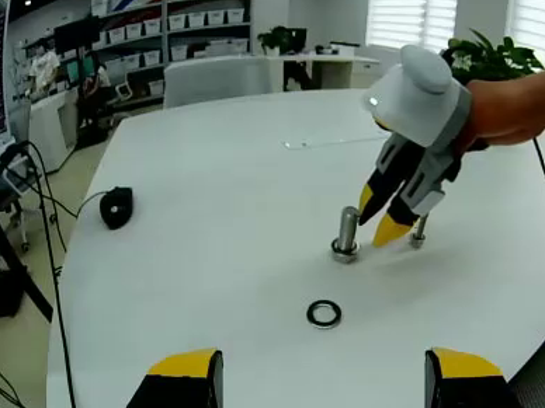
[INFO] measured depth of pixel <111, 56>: 150.0 inches
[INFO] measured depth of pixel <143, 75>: 158.9 inches
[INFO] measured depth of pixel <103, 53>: 147.1 inches
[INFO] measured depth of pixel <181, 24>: 153.9 inches
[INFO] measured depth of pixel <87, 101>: 122.8 inches
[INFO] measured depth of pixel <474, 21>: 77.4 inches
